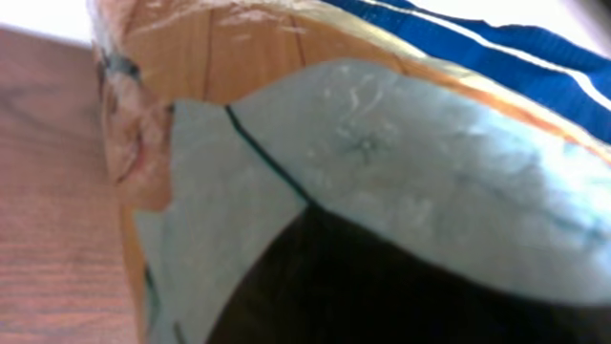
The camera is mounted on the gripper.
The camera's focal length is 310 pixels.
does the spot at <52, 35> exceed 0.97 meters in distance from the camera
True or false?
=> False.
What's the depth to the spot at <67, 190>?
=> Around 0.353 meters.
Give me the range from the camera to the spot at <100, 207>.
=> Around 0.366 meters.
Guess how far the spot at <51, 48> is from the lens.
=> Around 0.393 meters.
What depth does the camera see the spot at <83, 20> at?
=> Around 0.376 meters.
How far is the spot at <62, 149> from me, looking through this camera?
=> Around 0.364 meters.
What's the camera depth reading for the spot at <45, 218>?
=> Around 0.334 meters.
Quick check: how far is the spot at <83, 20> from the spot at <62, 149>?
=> Around 0.160 meters.
